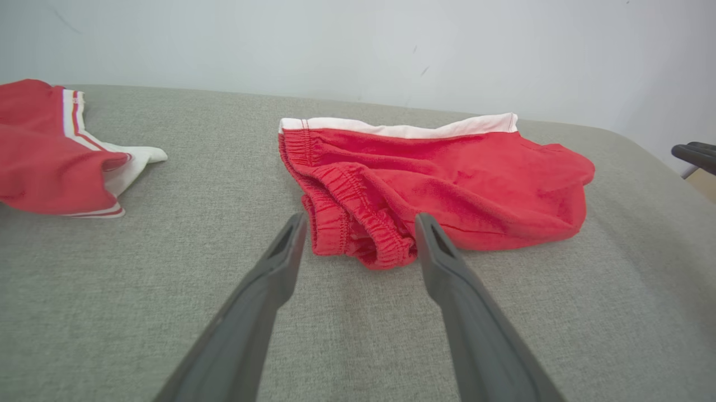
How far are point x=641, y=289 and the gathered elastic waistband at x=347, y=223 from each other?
Somewhere around 0.261 metres.

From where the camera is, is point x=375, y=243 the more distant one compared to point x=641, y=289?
no

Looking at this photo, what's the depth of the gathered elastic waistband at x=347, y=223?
The camera is 0.156 metres from the gathered elastic waistband at x=347, y=223.

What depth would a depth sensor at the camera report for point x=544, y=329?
Maybe 0.176 metres.

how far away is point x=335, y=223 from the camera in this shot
0.155 metres or so.

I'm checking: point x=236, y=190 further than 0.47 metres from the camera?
no

